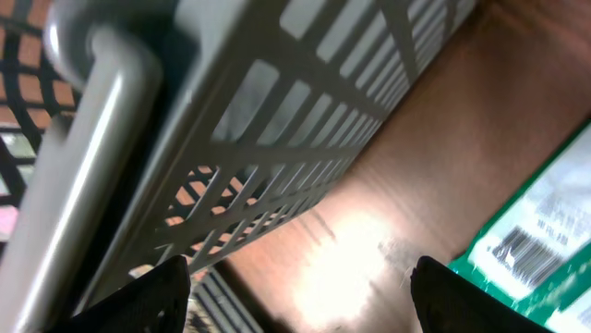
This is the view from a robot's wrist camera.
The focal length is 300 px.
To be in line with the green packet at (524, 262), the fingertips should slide 18 cm to the right.
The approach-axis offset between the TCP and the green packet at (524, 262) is 11 cm.
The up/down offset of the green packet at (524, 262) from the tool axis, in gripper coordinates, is 10 cm down.
